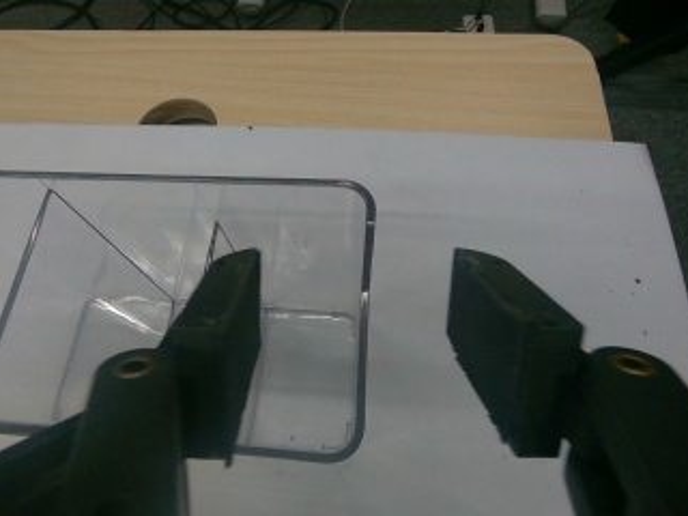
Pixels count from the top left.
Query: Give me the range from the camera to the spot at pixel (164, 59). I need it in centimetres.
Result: 30.0
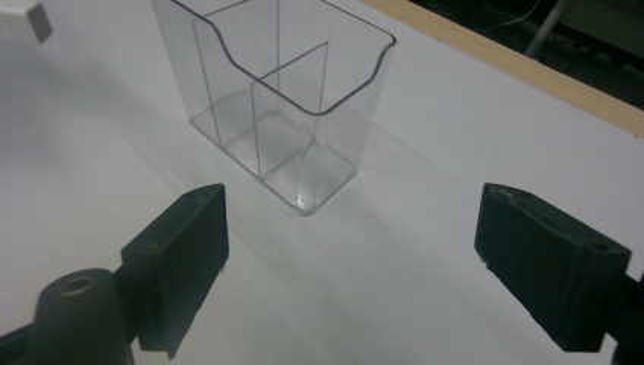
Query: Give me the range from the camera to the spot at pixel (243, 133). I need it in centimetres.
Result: 19.4
